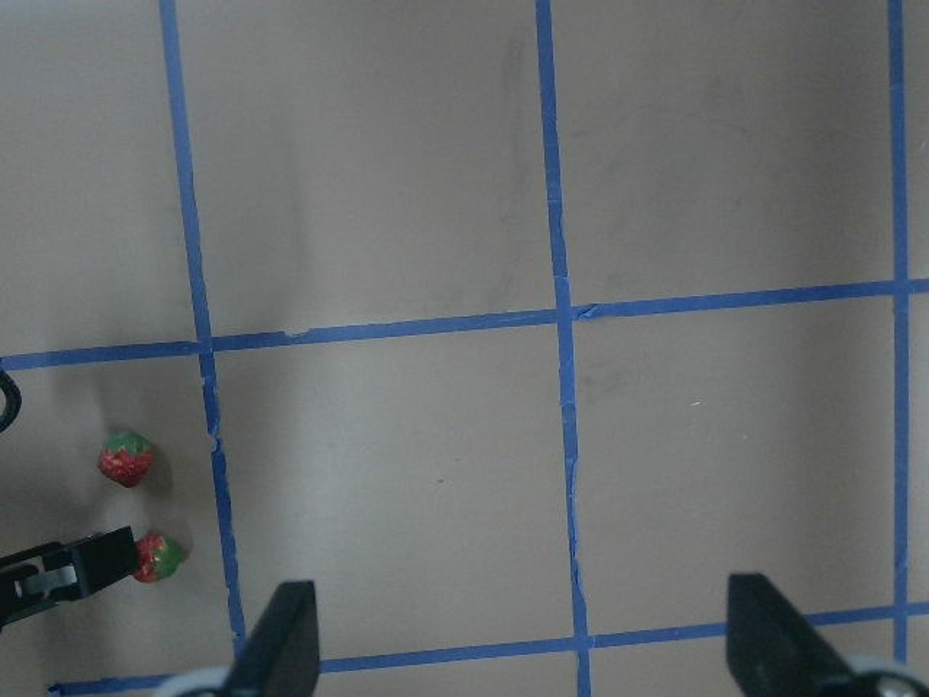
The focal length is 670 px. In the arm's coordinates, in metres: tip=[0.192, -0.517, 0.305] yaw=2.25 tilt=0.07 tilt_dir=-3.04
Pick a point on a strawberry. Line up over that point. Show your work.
Strawberry: at (127, 456)
Where the gripper would land: (472, 416)
Error right in the image ≈ -0.222 m
Error up in the image ≈ -0.017 m
Image right, in the arm's axes = (cos(yaw), sin(yaw)) = (cos(2.25), sin(2.25)) = (-0.628, 0.778)
Image up, in the arm's axes = (-sin(yaw), cos(yaw)) = (-0.778, -0.628)
Move = error right × image right + error up × image up = -0.222 × (-0.628, 0.778) + (-0.017) × (-0.778, -0.628) = (0.153, -0.162) m
New position = tip + move = (0.192, -0.517) + (0.153, -0.162) = (0.345, -0.679) m
Distance to move = √(0.153² + (-0.162)²) = 0.223 m
Lined up to begin with (within 0.02 m)? 0.223 ≥ 0.02, so no
